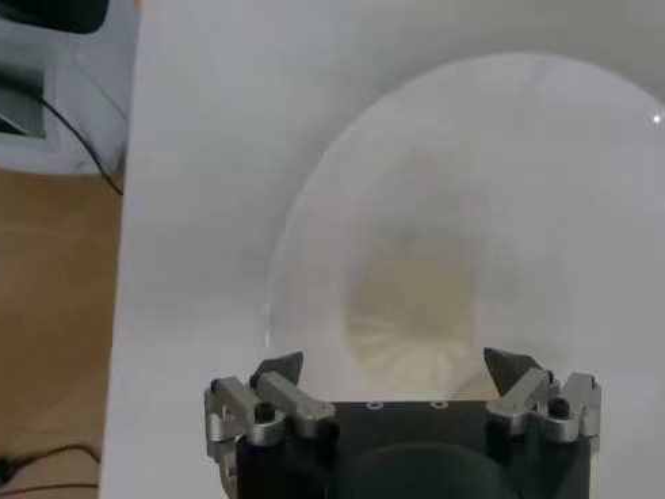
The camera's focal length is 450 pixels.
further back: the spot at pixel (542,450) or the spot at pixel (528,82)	the spot at pixel (528,82)
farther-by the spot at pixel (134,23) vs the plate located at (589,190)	46 cm
